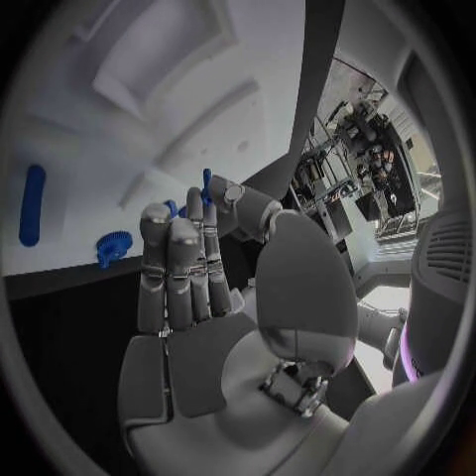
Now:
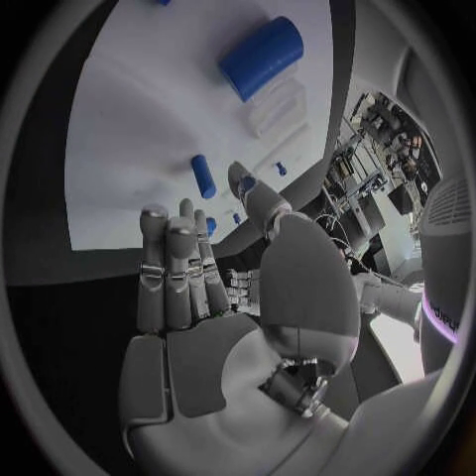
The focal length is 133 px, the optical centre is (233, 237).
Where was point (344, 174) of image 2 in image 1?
[314, 177]
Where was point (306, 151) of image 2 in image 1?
[260, 137]
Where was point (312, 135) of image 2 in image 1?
[269, 110]
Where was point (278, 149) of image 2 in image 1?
[197, 127]
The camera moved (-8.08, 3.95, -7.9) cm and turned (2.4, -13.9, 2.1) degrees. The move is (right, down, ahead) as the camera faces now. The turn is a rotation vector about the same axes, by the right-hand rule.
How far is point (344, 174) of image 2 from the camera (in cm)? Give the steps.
Match in image 1: (314, 177)
Lens distortion: too large to triangulate
Estimated depth ≈ 107.2 cm
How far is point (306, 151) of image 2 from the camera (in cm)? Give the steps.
Match in image 1: (260, 137)
Lens distortion: too large to triangulate
Estimated depth ≈ 22.7 cm
